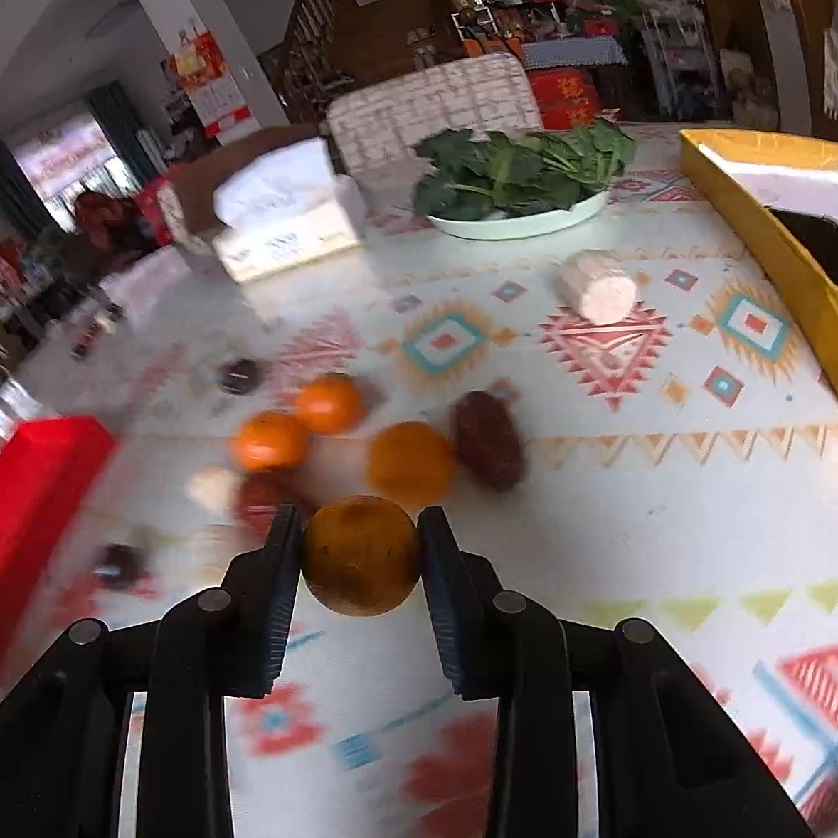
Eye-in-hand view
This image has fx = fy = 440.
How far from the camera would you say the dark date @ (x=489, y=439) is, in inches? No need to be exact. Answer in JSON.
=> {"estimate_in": 6}
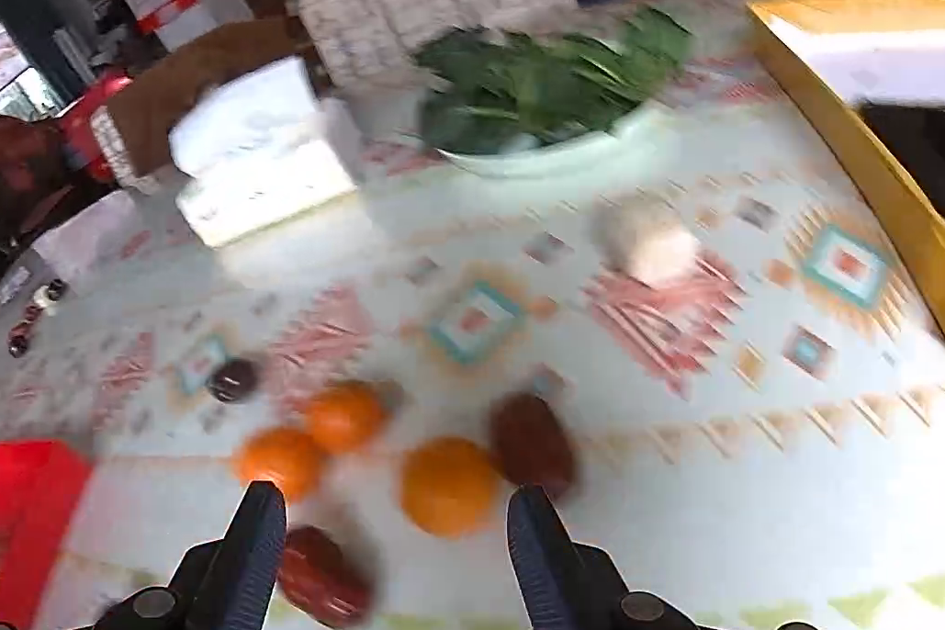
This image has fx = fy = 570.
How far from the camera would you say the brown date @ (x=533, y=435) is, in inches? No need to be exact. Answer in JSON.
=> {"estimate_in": 7}
